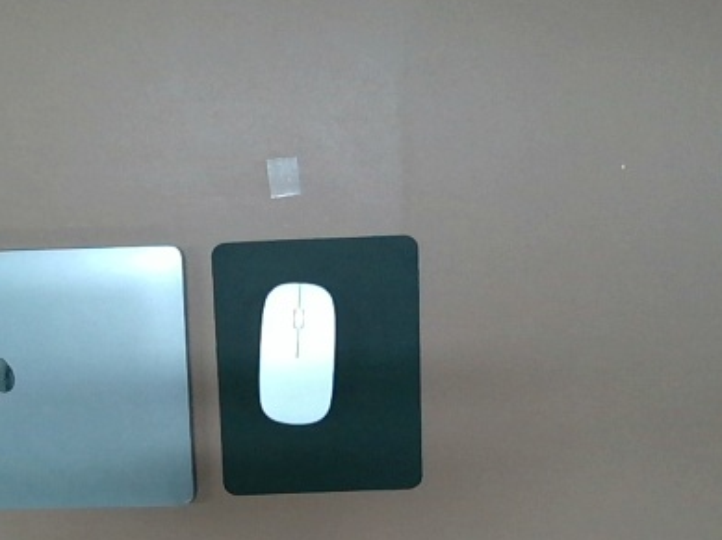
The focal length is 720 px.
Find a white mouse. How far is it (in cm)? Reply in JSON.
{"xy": [296, 377], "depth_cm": 58.2}
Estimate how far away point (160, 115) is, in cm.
55.9
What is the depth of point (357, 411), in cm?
58.5
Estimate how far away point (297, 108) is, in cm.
55.7
